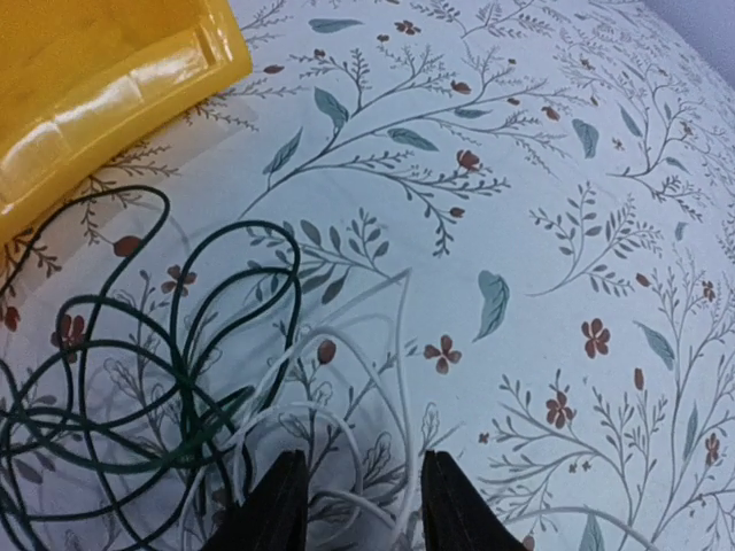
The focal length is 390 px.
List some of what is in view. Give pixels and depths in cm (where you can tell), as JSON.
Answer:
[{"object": "dark cables", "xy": [184, 396]}, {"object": "yellow bin", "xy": [103, 79], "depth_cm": 10.2}, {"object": "tabletop", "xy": [540, 161], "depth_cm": 17.4}]

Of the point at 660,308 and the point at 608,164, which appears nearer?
the point at 660,308

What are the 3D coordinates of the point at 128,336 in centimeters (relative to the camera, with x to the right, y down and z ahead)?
(-7.8, 2.2, 11.2)

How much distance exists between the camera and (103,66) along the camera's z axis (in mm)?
160

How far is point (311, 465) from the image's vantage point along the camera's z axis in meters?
0.106

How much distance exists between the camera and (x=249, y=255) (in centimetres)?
13.1

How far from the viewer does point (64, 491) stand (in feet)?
0.285

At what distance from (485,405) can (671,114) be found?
11.65 inches

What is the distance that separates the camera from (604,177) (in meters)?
0.179

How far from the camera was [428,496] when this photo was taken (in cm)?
9.0

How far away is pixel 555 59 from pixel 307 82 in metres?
0.179

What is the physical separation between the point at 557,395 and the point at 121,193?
0.603ft

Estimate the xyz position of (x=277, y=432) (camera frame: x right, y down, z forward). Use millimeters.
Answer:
(-26, 49, 109)

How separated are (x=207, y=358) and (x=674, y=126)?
0.344m

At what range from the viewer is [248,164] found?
0.482ft

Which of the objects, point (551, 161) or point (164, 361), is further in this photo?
point (551, 161)

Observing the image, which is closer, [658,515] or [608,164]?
[658,515]

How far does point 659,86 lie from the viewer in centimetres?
25.2
